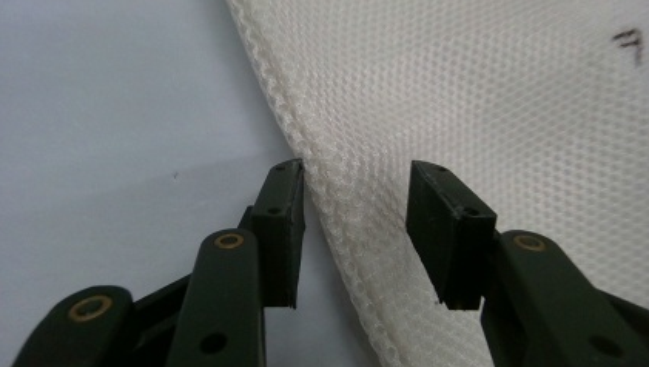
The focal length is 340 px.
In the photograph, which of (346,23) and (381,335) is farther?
(346,23)

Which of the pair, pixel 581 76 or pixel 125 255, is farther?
pixel 581 76

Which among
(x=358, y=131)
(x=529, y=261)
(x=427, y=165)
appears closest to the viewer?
(x=529, y=261)

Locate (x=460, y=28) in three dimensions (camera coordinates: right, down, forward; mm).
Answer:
(66, -76, 163)

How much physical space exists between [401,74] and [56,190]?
5.77 inches

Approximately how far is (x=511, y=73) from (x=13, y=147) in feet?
0.711

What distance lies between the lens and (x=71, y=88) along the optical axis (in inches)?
5.21

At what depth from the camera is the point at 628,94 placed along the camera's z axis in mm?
174

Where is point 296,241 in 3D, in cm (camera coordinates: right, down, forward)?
(-0.7, 1.5, 8.6)

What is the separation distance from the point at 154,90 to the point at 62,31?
1.72 inches

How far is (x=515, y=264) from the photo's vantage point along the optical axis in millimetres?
65

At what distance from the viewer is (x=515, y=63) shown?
16.8cm

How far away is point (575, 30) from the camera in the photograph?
184 millimetres

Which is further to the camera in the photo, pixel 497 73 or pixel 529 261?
pixel 497 73

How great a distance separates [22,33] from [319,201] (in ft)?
0.452

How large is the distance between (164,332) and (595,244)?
0.174 metres

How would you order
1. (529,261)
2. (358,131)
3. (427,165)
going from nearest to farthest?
(529,261), (427,165), (358,131)

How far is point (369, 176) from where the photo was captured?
127 millimetres

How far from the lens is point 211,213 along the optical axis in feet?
0.440

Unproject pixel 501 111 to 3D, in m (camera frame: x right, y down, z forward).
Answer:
(0.086, -0.035, 0.161)

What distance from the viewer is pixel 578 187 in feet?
0.508

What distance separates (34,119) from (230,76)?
0.076m

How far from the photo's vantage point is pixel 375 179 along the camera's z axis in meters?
0.128
